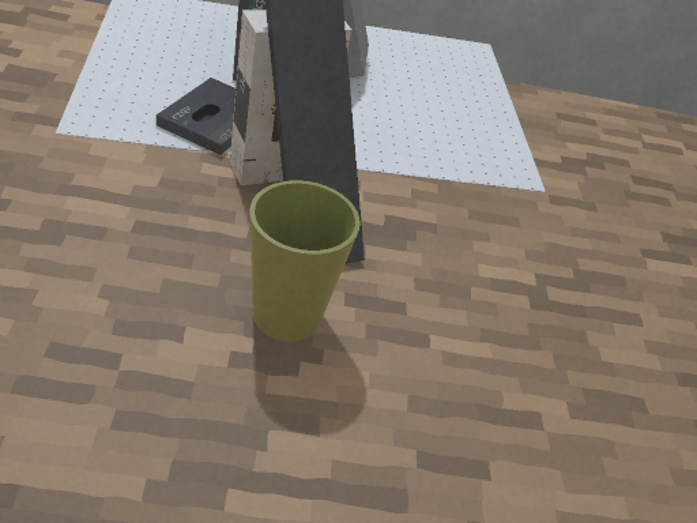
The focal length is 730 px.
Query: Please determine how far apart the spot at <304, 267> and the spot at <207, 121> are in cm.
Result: 27 cm
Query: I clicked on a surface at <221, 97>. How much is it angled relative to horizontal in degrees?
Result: 0 deg
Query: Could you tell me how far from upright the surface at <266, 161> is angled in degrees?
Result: 0 deg
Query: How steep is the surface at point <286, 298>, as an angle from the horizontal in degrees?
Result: 84 deg
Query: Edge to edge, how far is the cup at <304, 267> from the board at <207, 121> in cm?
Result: 16 cm
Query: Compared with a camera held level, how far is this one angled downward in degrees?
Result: 43 deg
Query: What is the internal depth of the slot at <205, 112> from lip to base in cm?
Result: 1 cm
